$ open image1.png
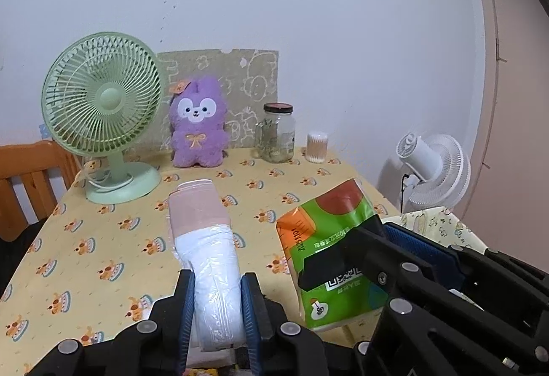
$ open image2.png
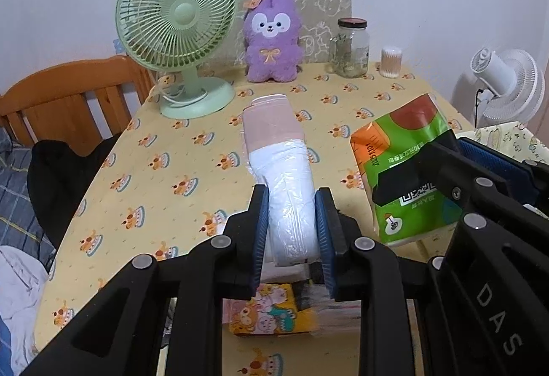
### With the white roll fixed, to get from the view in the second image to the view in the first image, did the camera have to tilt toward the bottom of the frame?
no

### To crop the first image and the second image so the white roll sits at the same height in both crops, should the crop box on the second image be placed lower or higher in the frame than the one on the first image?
higher

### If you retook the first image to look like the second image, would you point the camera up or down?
down

